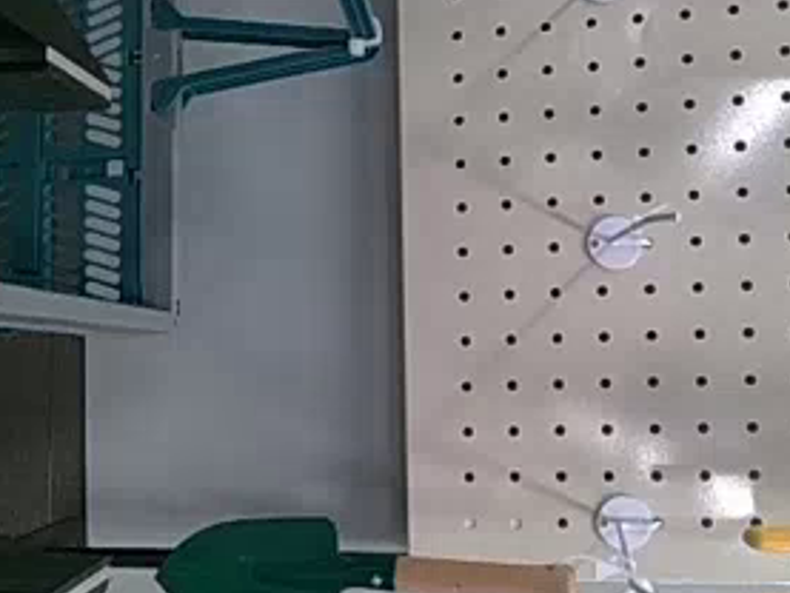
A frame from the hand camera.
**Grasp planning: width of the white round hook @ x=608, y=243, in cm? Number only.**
3.4

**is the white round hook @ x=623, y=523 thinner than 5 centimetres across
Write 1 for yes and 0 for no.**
1

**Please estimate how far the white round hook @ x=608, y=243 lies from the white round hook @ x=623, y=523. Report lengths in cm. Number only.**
17.3

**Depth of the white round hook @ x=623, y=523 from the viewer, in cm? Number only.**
37.8

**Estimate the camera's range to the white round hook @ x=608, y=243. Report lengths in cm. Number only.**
38.3

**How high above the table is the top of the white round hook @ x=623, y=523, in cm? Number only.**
3.3

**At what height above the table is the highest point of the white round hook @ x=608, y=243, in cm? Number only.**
3.5

